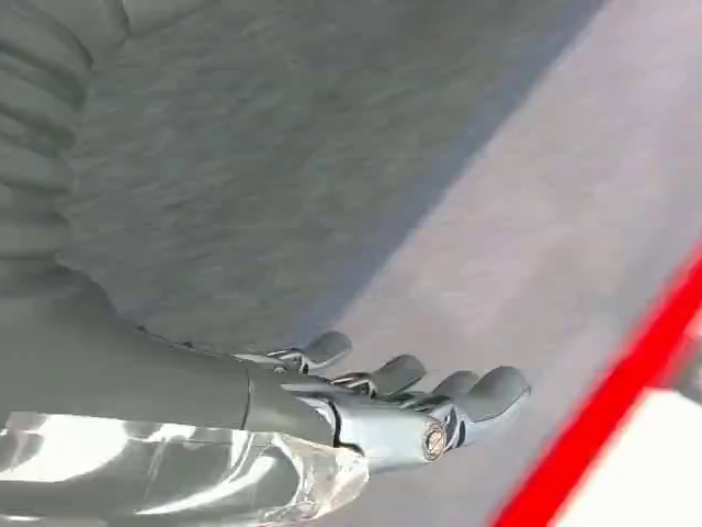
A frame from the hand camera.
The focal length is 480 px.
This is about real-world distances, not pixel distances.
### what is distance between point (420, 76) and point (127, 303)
832 mm

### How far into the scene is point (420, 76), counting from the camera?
1146 mm

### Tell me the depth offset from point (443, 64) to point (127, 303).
-184 mm

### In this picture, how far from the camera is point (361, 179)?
1143 mm

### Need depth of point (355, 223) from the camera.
1166 mm

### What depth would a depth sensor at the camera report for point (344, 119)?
1081 mm

